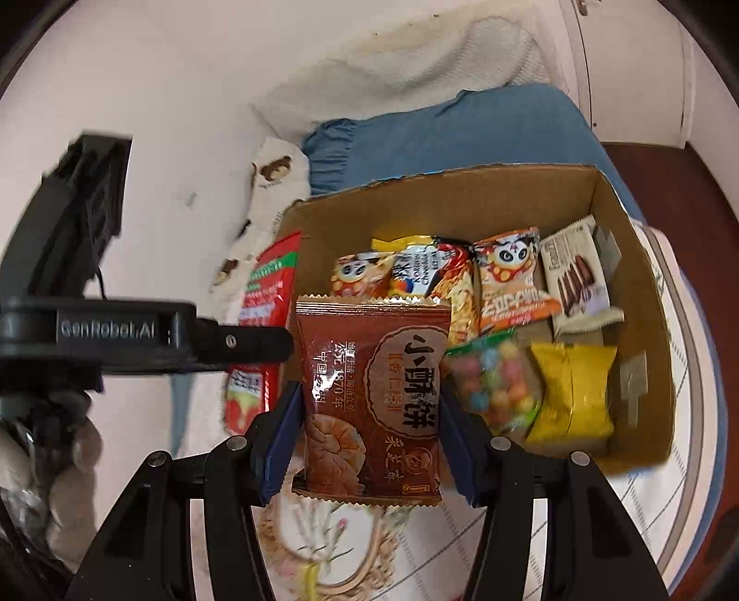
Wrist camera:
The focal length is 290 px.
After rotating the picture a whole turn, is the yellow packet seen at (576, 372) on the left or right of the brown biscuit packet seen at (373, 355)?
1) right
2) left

1)

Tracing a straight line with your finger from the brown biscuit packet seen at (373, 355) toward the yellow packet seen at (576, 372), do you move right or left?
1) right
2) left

1)

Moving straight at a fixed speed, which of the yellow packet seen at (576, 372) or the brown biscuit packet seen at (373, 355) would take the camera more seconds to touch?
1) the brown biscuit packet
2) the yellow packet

2)

